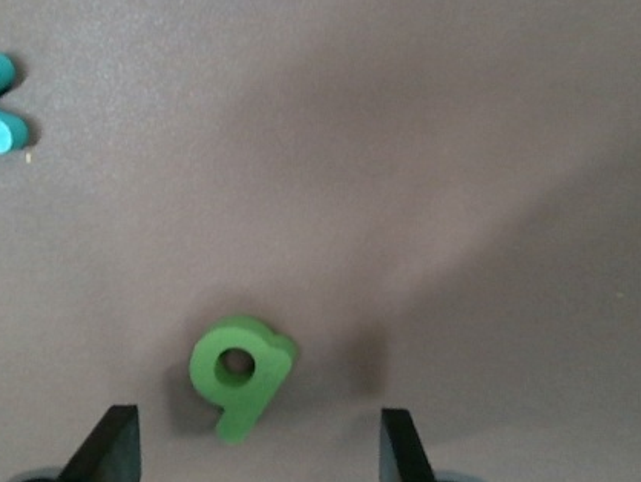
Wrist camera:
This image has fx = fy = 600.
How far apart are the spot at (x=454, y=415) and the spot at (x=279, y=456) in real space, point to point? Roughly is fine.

0.05 meters.

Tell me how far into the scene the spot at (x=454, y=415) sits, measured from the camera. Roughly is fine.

0.16 meters.

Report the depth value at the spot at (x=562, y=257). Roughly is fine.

0.15 meters.

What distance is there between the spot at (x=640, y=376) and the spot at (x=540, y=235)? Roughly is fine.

0.05 meters.

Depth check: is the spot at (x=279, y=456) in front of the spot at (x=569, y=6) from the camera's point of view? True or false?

False.

